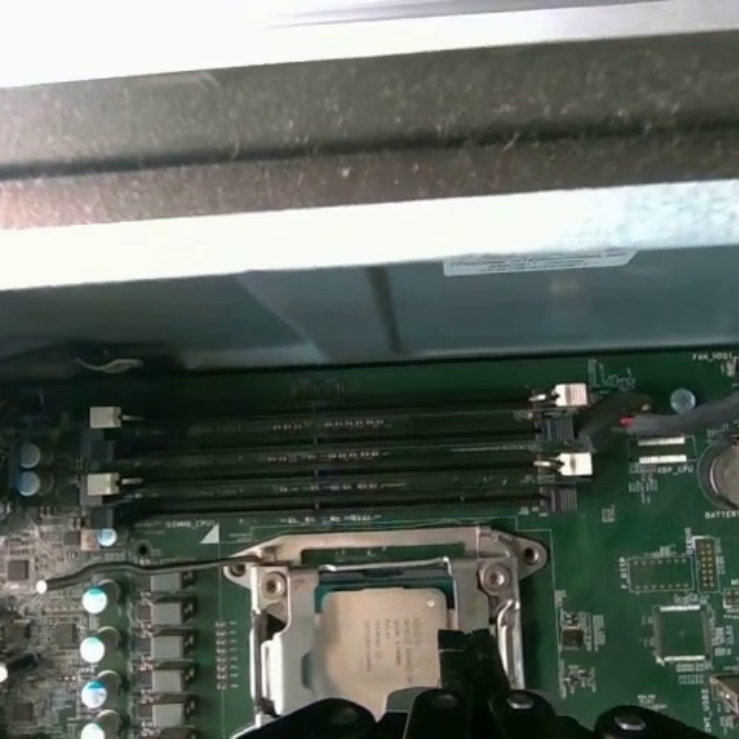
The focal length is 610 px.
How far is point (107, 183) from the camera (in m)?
0.054
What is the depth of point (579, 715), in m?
0.189
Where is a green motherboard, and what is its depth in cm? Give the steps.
Location: (670, 596)
Endpoints: (380, 367), (380, 687)
Span in pixels = 687 - 367 = 320 px
True span ≈ 9.9 cm
Distance from the camera = focal length × true span / span in pixels = 610 × 9.9 / 320 = 18.9 cm
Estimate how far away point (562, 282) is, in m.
0.111
